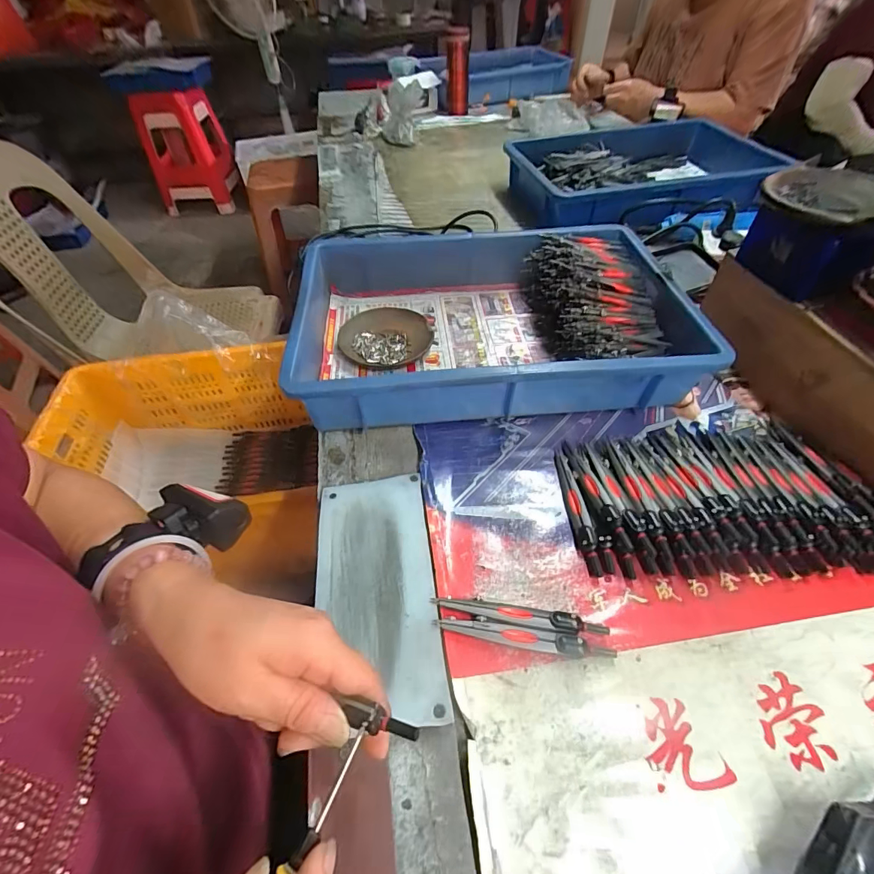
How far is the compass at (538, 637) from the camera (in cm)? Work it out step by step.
Edges: (439, 626), (616, 653)
Actual size ≈ 13.2 cm
Size in the image = √((616 − 439)² + (653 − 626)²) = 179 px
Focal length ≈ 420 px
Distance = focal length × actual size / size in the image = 420 × 13.2 / 179 = 31.0 cm
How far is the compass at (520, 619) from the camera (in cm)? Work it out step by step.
Edges: (432, 602), (610, 629)
Actual size ≈ 13.7 cm
Size in the image = √((610 − 432)² + (629 − 602)²) = 180 px
Distance = focal length × actual size / size in the image = 420 × 13.7 / 180 = 32.0 cm
